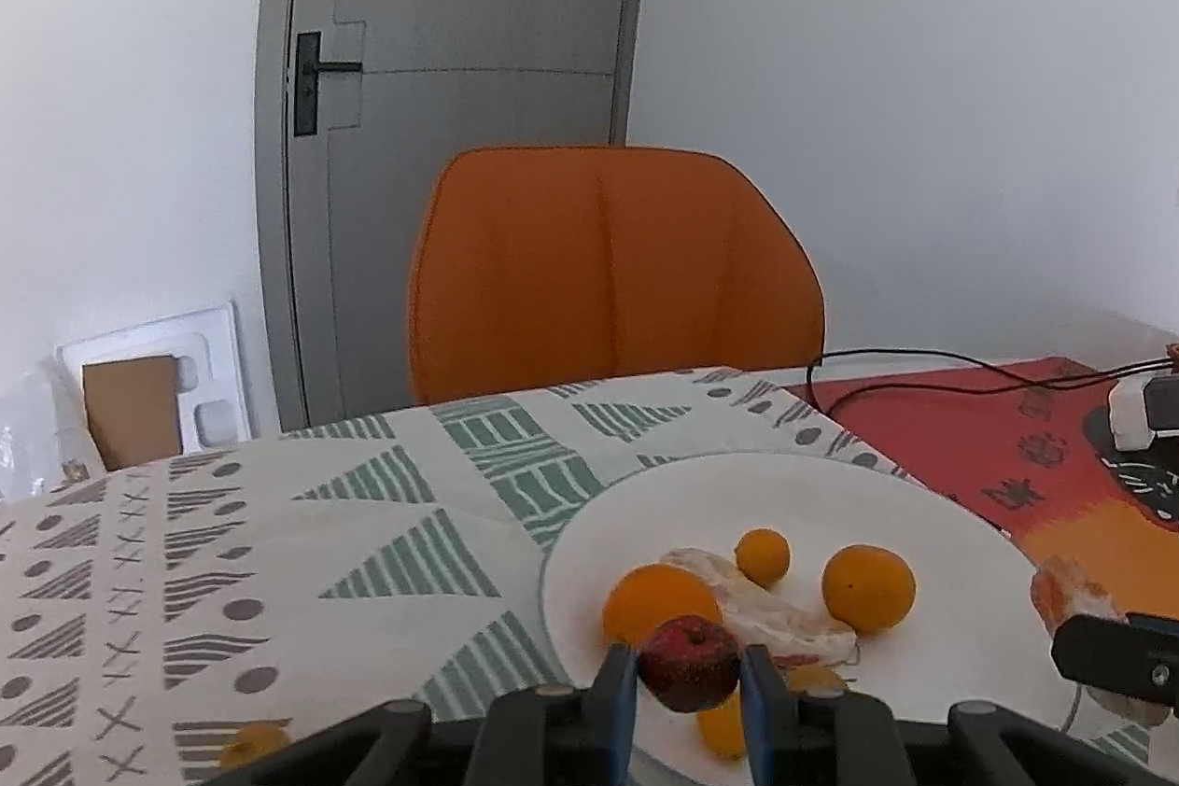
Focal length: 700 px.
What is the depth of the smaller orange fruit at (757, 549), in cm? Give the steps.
True size ≈ 2.4 cm
Edges: (743, 535), (783, 575)
Apparent size = √((783 − 743)² + (575 − 535)²) = 57 px
Distance from the camera = focal length × true size / apparent size = 700 × 2.4 / 57 = 29.5 cm
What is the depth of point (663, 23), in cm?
132.4
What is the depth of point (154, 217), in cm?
105.3
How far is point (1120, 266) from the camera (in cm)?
67.4
